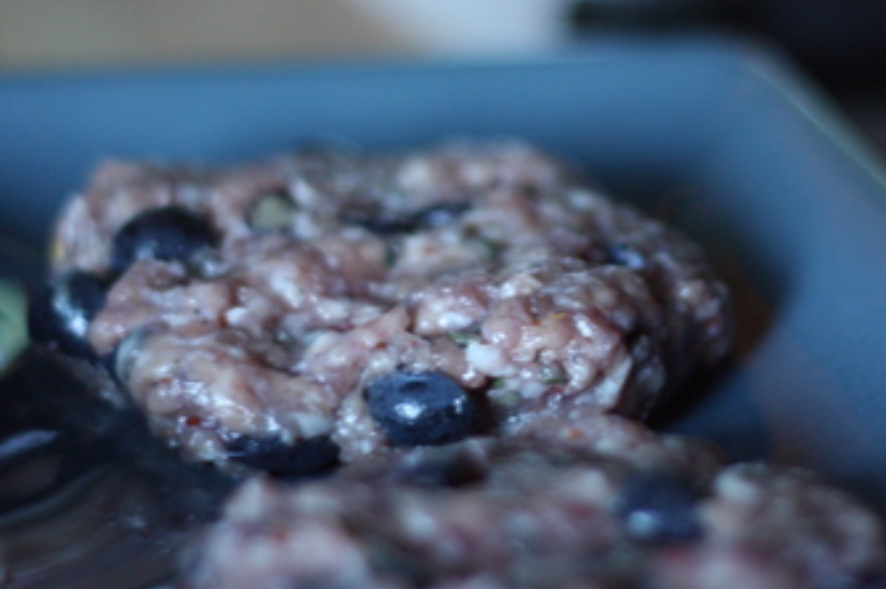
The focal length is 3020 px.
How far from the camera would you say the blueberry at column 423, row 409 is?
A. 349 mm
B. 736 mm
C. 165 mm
A
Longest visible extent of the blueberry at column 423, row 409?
14 mm
